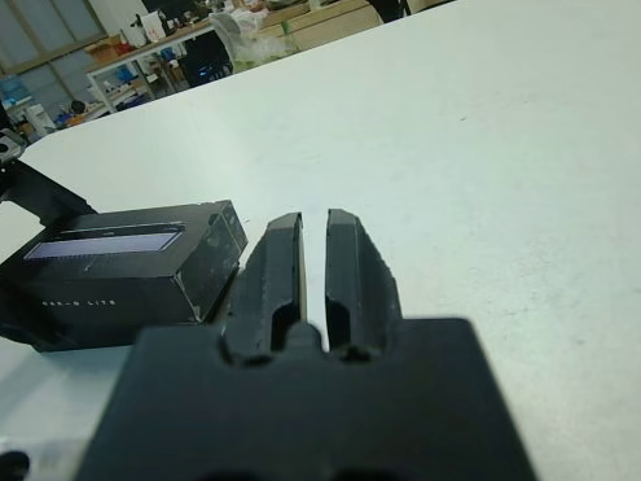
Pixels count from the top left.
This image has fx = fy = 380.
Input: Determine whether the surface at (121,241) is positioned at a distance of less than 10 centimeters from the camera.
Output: No
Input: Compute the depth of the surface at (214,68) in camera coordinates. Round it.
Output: Approx. 307 centimeters
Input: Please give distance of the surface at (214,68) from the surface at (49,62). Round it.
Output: Approx. 220 centimeters
